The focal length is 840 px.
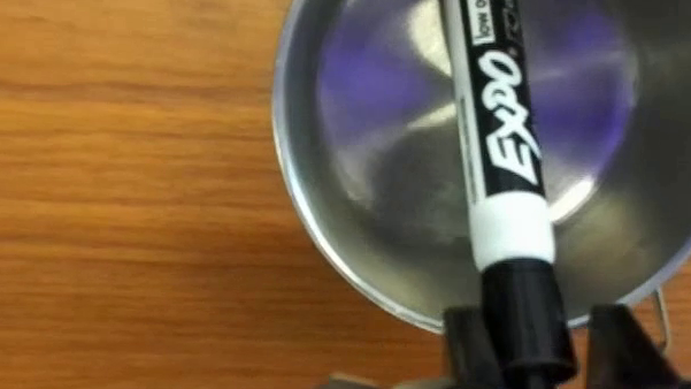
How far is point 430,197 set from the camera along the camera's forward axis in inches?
8.97

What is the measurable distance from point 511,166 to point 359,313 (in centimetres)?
9.4

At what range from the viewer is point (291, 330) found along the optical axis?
0.254 m

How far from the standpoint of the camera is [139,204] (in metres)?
0.253

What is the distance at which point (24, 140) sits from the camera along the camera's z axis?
252 mm

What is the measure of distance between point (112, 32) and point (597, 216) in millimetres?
143

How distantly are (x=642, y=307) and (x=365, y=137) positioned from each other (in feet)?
0.333

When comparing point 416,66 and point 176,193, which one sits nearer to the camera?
point 416,66

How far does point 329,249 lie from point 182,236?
0.080 meters

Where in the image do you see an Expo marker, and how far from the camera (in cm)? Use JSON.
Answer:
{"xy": [498, 99], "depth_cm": 18.0}

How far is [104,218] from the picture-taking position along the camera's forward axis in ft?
0.833

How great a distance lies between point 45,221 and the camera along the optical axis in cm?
25.5

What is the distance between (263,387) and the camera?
25.8 centimetres

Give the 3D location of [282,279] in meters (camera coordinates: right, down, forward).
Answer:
(-0.019, 0.025, 0.252)

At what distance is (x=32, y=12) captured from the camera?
24.7 centimetres

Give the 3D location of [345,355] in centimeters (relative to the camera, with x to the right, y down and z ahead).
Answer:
(0.0, 4.9, 25.5)

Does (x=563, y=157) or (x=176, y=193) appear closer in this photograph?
(x=563, y=157)

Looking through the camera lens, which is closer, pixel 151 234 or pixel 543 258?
pixel 543 258
